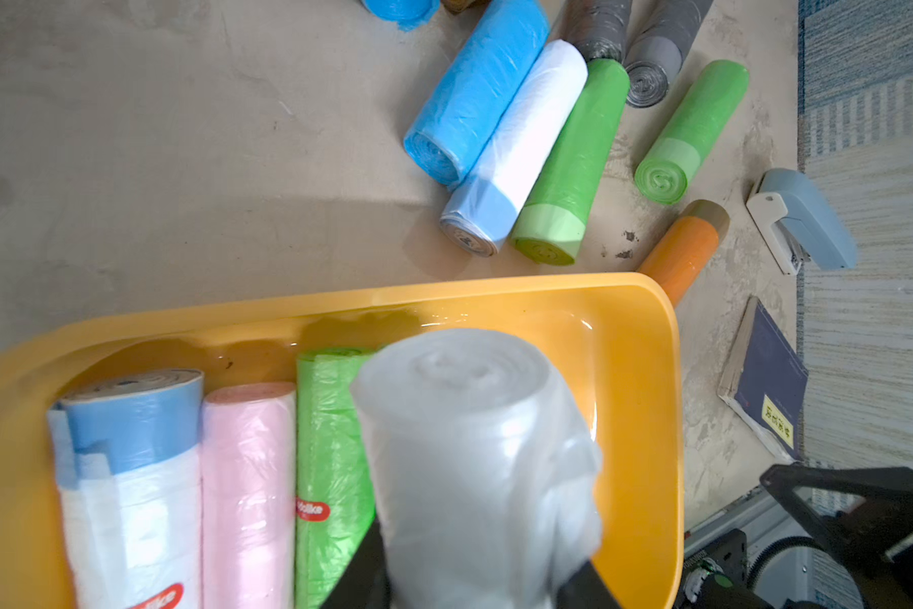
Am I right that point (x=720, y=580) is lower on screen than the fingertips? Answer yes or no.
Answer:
yes
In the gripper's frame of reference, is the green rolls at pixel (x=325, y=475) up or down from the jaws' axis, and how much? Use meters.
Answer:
down 0.064 meters
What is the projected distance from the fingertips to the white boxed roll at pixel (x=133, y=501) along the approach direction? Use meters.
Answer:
0.023 meters
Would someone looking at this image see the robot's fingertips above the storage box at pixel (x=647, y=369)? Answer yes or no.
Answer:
no
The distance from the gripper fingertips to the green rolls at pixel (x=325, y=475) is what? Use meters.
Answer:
0.109 meters
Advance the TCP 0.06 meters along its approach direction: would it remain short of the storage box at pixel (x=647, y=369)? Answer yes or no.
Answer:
yes
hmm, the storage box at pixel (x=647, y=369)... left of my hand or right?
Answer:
right
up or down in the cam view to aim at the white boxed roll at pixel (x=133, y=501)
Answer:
down
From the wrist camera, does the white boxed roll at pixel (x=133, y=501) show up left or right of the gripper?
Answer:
left
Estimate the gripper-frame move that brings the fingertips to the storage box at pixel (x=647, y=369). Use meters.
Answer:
right 0.140 meters; down 0.081 meters; forward 0.152 meters
